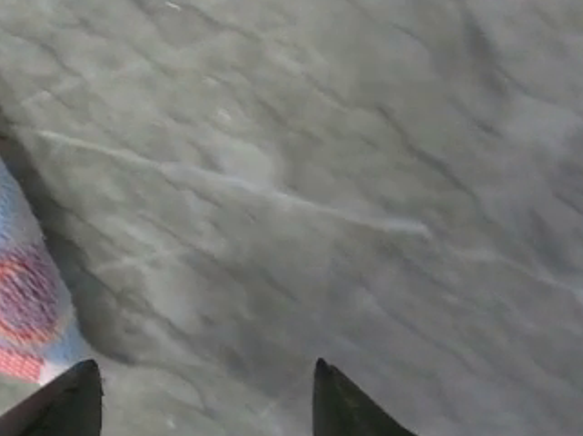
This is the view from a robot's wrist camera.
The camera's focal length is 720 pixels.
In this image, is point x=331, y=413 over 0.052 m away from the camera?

yes

